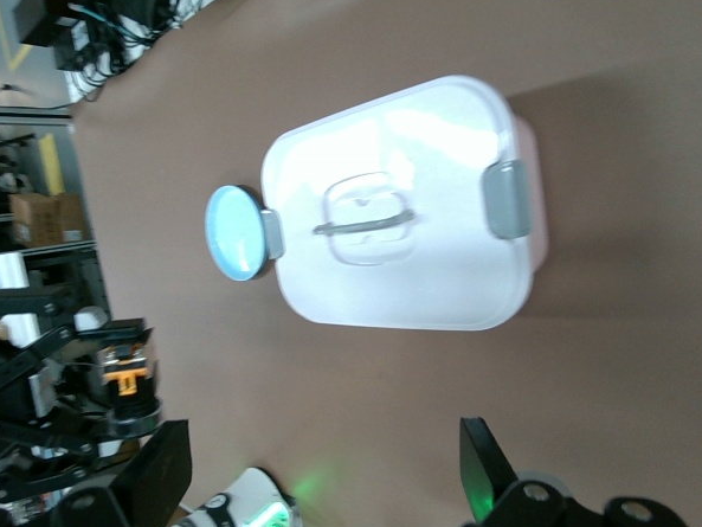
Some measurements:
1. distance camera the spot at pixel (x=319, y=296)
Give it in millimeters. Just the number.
566
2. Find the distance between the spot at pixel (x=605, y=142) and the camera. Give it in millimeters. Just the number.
465
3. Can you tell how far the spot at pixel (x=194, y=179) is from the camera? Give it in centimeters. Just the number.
96.4
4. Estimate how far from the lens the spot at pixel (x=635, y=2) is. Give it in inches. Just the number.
16.8
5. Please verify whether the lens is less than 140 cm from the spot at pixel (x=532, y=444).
yes
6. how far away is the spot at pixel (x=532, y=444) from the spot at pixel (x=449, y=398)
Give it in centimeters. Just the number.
12.2
